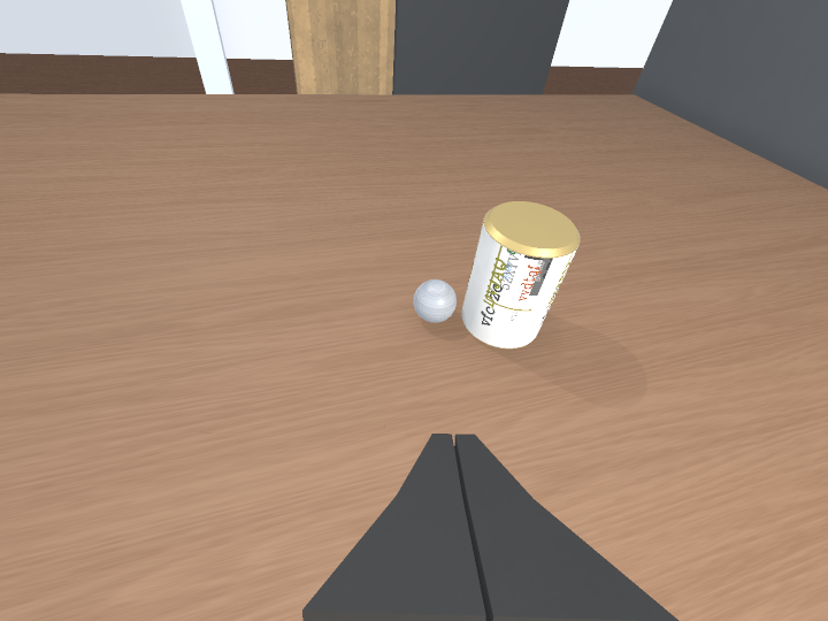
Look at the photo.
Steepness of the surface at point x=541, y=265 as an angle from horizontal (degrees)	90 degrees
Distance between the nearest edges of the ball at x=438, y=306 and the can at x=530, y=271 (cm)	0.8cm
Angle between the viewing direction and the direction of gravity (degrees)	45 degrees
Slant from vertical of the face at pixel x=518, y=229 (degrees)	90 degrees
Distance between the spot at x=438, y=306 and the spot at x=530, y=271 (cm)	8.8cm
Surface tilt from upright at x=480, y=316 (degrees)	0 degrees
